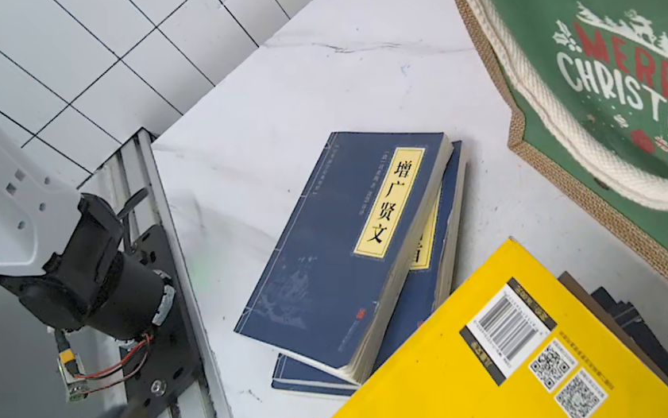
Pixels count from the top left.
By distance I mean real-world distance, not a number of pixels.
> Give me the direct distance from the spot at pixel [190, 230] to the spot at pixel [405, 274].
0.292 meters
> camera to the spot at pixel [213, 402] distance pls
0.472 meters
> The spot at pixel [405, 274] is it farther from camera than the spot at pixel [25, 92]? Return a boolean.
False
